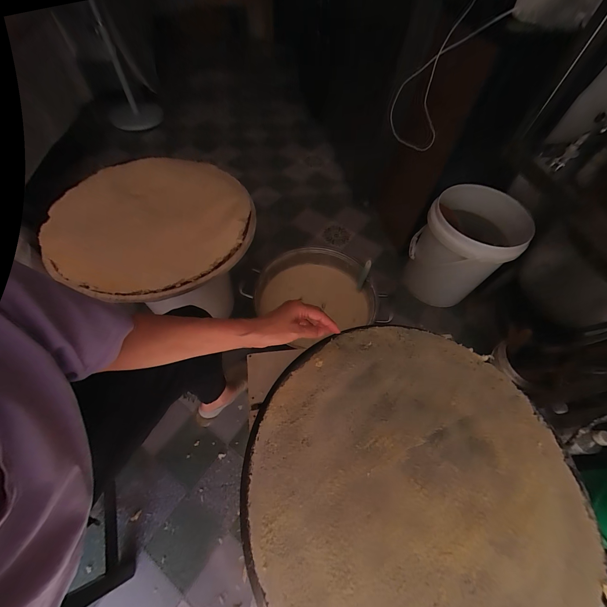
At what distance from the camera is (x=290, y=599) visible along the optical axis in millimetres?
326

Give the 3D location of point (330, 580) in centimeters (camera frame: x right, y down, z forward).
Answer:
(3.2, 33.5, 33.4)

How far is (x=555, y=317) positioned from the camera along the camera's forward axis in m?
0.777

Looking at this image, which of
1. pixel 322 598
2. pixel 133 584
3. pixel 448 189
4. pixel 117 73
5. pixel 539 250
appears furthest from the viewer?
pixel 117 73

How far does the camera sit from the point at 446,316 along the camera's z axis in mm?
1066

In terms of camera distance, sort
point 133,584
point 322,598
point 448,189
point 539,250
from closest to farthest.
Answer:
1. point 322,598
2. point 133,584
3. point 539,250
4. point 448,189

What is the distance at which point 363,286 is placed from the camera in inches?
35.90

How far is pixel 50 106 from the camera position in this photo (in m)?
0.981

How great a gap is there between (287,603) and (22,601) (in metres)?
0.264

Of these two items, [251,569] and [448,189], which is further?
[448,189]

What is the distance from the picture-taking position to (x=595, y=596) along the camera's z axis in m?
0.342

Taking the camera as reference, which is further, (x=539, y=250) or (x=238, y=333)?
(x=539, y=250)

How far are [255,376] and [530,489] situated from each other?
0.520 metres

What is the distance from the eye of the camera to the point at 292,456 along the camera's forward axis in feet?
1.318

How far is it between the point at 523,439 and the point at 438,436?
135 millimetres

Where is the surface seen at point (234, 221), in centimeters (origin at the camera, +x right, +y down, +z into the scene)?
(-16.8, -19.7, 66.3)

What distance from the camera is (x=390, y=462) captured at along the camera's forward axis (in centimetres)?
39.9

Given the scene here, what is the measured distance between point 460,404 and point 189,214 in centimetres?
74.0

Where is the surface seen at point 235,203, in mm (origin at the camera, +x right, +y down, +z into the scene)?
(-178, -259, 715)

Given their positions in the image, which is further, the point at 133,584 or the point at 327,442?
the point at 133,584

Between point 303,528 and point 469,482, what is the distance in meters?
0.241

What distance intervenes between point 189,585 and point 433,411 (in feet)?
2.308

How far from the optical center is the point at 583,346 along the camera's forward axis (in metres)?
0.701
